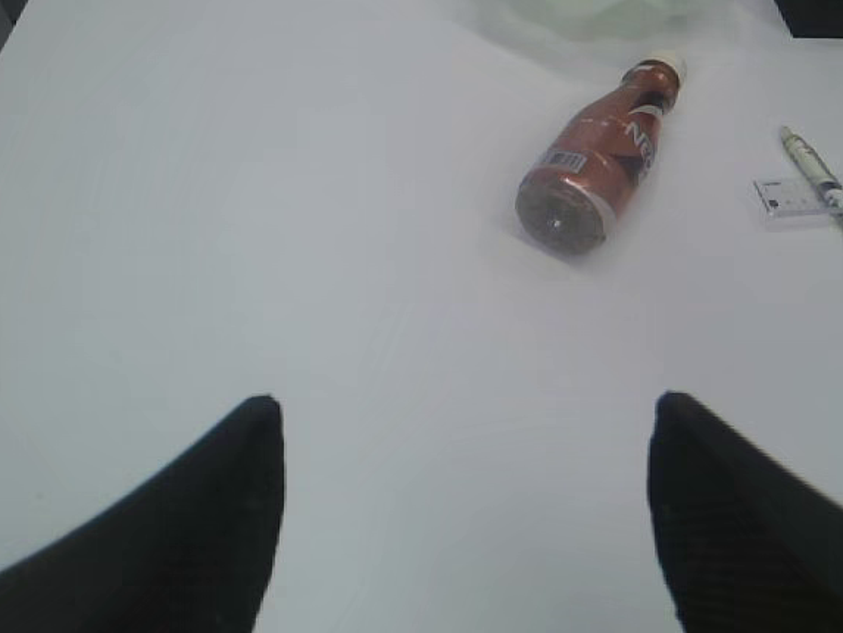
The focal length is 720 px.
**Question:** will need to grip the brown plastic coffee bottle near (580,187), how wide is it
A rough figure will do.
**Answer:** Roughly 5 centimetres.

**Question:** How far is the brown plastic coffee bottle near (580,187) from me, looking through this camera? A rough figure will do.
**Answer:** Roughly 38 centimetres.

